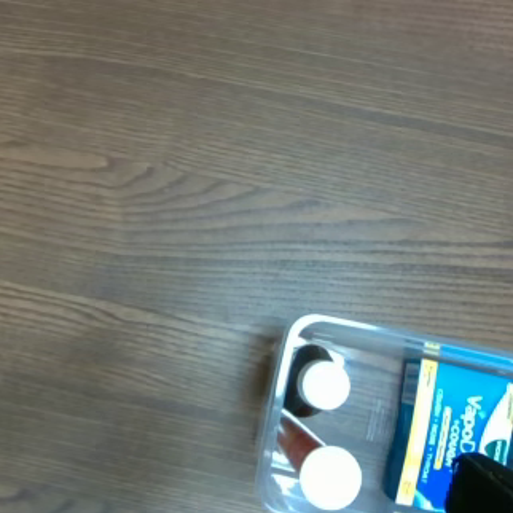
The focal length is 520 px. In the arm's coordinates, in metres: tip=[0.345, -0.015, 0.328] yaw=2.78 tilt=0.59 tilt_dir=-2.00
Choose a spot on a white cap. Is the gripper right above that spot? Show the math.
White cap: pixel (330, 469)
Going straight down, the gripper lands at: (178, 380)
Gap right in the image ≈ 0.084 m
Gap up in the image ≈ -0.041 m
Image right, in the arm's axes = (cos(yaw), sin(yaw)) = (cos(2.78), sin(2.78)) = (-0.935, 0.354)
Image up, in the arm's axes = (-sin(yaw), cos(yaw)) = (-0.354, -0.935)
Move = gap right × image right + gap up × image up = 0.084 × (-0.935, 0.354) + (-0.041) × (-0.354, -0.935) = (-0.064, 0.068) m
Target = tip + move = (0.345, -0.015) + (-0.064, 0.068) = (0.281, 0.053) m
Distance to move = √((-0.064)² + 0.068²) = 0.093 m
Lined up (within 0.02 m)? 0.093 ≥ 0.02, so no
